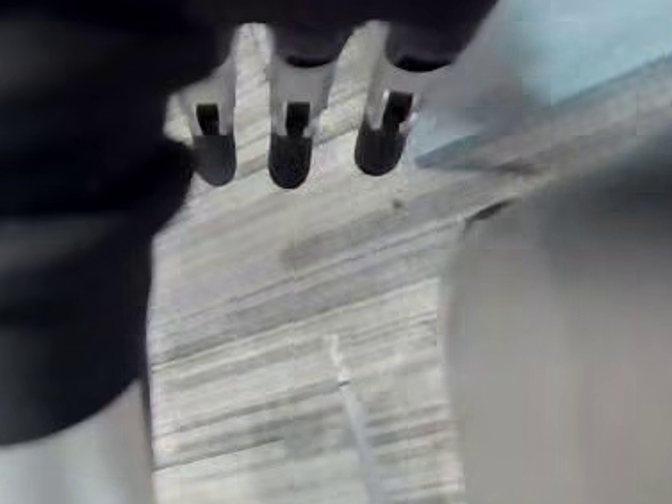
<question>What's the distance from my viewpoint to the spot at pixel <453, 29>? Round it. Spell it out.</question>
<answer>nine centimetres</answer>
<question>How far is the spot at pixel <394, 102> from where the picture was taken? Round it. Spell it out.</question>
<answer>fifteen centimetres</answer>
<question>How far would I have to move to get from the spot at pixel <628, 371> to the spot at pixel <622, 88> in a straight line? Round it. Spell it out.</question>
<answer>forty-three centimetres</answer>
<question>which of the spot at pixel <622, 88> and the spot at pixel <633, 294> does the camera see from farther away</question>
<answer>the spot at pixel <622, 88></answer>
<question>Please compare the spot at pixel <305, 29> and the spot at pixel <630, 310> and say which is nearer to the camera.</question>
<answer>the spot at pixel <305, 29></answer>
<question>The spot at pixel <628, 371> — depth? Round it. Spell it out.</question>
<answer>sixteen centimetres</answer>
